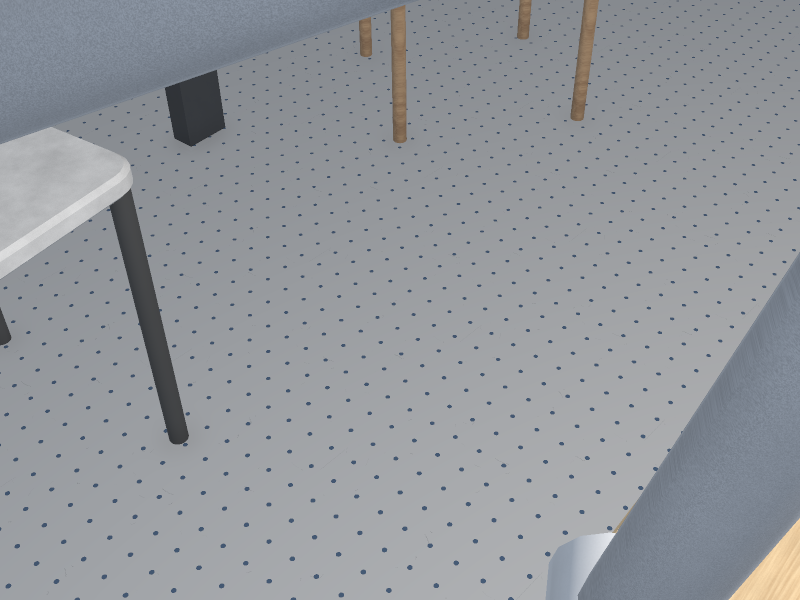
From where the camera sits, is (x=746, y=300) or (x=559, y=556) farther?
(x=746, y=300)

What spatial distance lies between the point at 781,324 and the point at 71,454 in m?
1.272

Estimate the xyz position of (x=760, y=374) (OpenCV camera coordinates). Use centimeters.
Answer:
(10.0, 2.1, 27.0)

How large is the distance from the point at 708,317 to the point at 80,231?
110.7 cm

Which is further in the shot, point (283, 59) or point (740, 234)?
point (283, 59)

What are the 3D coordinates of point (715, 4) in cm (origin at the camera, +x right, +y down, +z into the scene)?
(79.2, -74.2, 244.8)

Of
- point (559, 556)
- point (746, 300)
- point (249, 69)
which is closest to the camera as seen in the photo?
point (559, 556)

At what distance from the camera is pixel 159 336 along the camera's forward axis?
1.257 meters

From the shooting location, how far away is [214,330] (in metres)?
1.569

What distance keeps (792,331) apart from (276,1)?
0.513 feet

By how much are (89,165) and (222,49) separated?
0.939 meters

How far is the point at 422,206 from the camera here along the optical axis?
71.52 inches

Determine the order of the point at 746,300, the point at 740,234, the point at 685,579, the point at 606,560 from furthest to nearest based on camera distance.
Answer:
1. the point at 740,234
2. the point at 746,300
3. the point at 606,560
4. the point at 685,579

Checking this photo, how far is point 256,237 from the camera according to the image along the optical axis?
1752 millimetres

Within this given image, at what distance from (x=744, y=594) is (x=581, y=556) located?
16.8cm

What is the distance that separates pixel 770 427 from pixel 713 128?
6.108 ft

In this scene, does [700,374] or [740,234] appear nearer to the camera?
[700,374]

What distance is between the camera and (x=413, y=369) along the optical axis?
4.914 ft

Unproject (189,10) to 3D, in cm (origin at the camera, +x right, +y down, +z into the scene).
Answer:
(-4.5, -6.3, 21.1)

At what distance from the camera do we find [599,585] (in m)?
0.356

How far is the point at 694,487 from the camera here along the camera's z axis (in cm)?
30.0

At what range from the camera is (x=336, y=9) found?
210 millimetres

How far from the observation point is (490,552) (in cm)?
125.0
